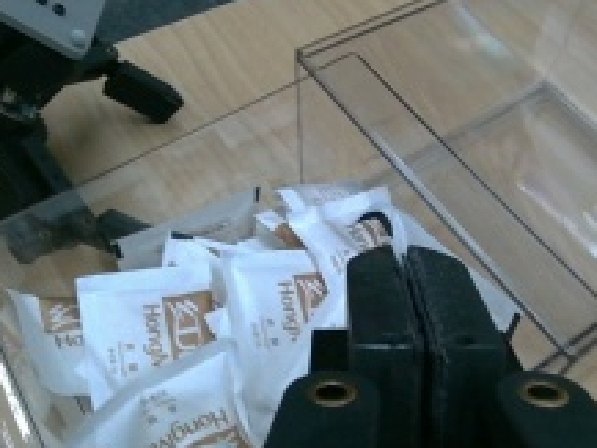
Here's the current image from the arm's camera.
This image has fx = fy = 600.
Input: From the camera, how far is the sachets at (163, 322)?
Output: 227 mm
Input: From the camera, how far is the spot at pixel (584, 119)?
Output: 364 mm
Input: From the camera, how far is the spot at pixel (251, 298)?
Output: 229 mm
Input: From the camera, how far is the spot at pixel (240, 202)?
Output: 275 mm
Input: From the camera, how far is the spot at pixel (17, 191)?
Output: 267 mm
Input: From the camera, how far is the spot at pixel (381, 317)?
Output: 85 mm
